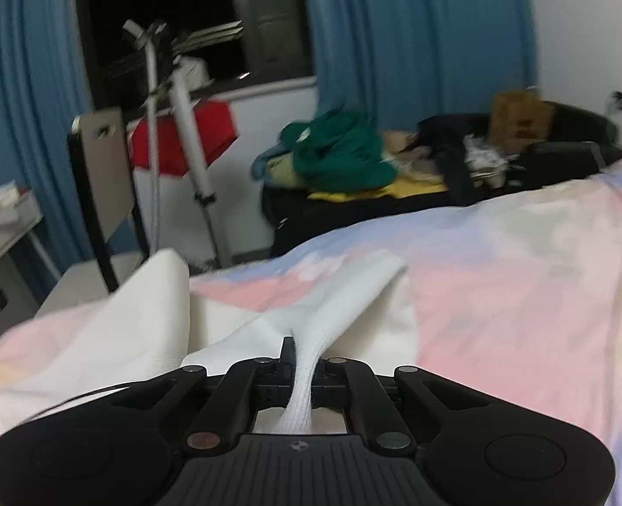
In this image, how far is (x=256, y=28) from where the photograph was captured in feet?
4.61

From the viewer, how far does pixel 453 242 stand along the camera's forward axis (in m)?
0.38

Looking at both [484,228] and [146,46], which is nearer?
[484,228]

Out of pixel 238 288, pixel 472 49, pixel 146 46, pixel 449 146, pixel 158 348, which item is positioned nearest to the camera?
pixel 158 348

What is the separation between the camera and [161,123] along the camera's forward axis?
103.2 centimetres

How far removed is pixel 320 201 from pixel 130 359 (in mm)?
997

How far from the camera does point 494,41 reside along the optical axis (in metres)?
1.39

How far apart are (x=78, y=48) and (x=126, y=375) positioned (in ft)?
6.15

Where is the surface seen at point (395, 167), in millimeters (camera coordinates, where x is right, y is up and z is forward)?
(318, 322, 1189)

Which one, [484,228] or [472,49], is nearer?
[484,228]

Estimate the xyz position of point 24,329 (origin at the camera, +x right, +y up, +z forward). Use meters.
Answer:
(-0.416, -0.106, 0.332)

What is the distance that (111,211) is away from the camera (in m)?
0.89

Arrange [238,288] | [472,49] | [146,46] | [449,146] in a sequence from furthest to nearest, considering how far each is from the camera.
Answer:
1. [472,49]
2. [449,146]
3. [146,46]
4. [238,288]

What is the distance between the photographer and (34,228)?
1389 mm

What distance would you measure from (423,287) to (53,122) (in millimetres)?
1880

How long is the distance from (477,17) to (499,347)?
192.2 cm

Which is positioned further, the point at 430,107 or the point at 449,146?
the point at 430,107

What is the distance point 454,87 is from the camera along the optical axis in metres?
1.51

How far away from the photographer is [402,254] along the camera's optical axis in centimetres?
37.2

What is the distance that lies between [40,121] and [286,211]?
4.867ft

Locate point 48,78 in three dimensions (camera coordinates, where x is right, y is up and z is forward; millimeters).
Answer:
(-1362, 945, 1122)

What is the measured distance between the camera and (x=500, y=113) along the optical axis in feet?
4.69

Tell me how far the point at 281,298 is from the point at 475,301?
208 mm
